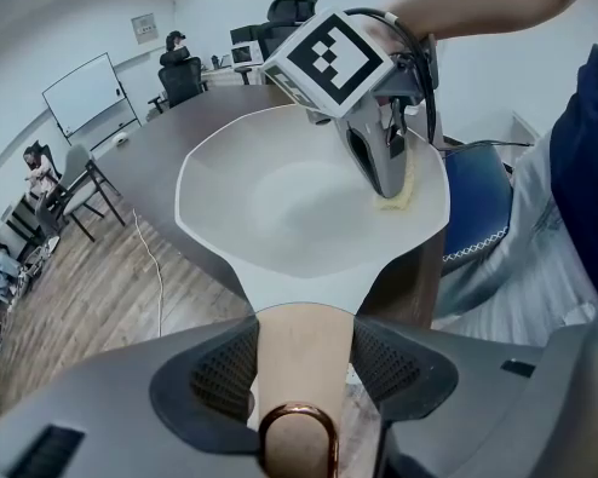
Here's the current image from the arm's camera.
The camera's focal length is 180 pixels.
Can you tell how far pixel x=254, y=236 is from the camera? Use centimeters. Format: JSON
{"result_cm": 22.8}

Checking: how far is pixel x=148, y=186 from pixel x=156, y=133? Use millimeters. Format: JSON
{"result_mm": 389}

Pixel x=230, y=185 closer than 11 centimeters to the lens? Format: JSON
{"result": false}

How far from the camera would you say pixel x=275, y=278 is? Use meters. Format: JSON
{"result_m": 0.111}

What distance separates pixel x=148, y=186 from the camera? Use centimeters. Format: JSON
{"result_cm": 34.2}

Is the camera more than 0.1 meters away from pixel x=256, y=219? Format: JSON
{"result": true}

